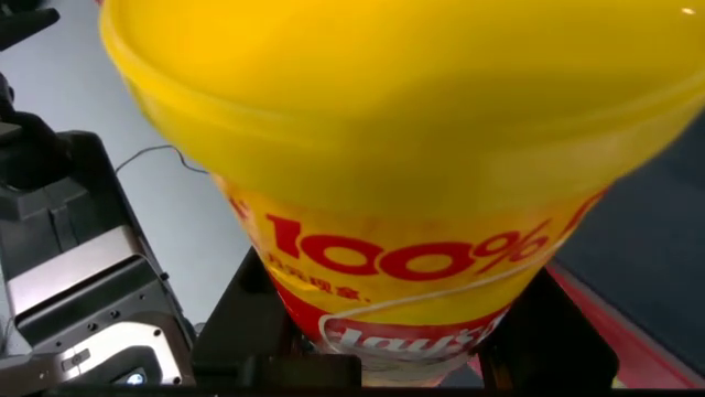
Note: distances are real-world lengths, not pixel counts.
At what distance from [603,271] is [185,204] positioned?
1.40 metres

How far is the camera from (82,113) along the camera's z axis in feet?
5.38

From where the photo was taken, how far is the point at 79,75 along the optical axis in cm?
174.9

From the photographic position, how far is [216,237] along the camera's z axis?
1301mm

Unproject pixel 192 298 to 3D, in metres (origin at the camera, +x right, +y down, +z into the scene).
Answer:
(-0.537, 0.336, 1.229)

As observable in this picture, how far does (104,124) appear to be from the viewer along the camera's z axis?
159.4 cm

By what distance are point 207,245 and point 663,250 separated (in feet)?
4.21

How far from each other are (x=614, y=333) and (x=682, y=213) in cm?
10.7

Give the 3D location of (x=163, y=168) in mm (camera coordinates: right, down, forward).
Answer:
(-766, -127, 1482)

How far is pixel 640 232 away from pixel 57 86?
226.4 centimetres

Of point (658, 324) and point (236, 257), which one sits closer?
point (658, 324)

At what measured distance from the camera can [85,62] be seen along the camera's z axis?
1.78m

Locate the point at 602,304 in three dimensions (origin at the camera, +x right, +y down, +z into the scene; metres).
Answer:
(0.165, 0.069, 0.237)

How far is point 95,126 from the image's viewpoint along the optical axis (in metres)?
1.60

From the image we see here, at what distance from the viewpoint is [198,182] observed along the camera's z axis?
1418 millimetres

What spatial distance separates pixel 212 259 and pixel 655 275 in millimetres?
1250

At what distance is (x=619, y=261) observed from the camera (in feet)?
0.81

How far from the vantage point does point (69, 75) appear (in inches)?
69.29
